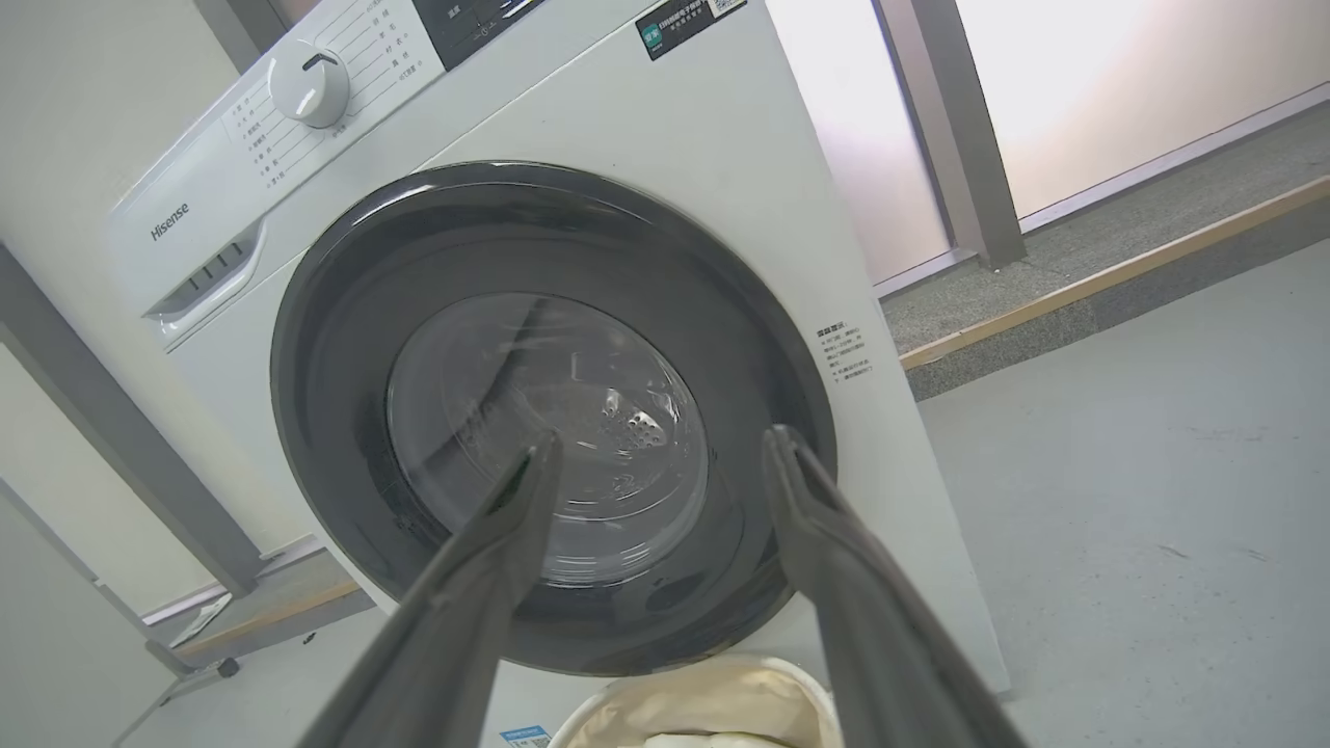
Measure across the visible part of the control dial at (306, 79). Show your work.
Physical size ≈ 5.6 cm
Endpoints: (290, 118), (320, 48)
Size in the image = sqrt((320 - 290)^2 + (118 - 48)^2) = 76 px
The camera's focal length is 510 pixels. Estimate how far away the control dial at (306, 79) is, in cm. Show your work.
Depth = focal length * physical size / size in the image = 510 * 5.6 / 76 = 37.6 cm
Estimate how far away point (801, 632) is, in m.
0.492
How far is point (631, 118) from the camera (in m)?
0.344
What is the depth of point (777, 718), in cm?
49.2
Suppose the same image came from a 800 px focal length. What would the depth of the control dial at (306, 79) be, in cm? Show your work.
Depth = focal length * physical size / size in the image = 800 * 5.6 / 76 = 58.9 cm
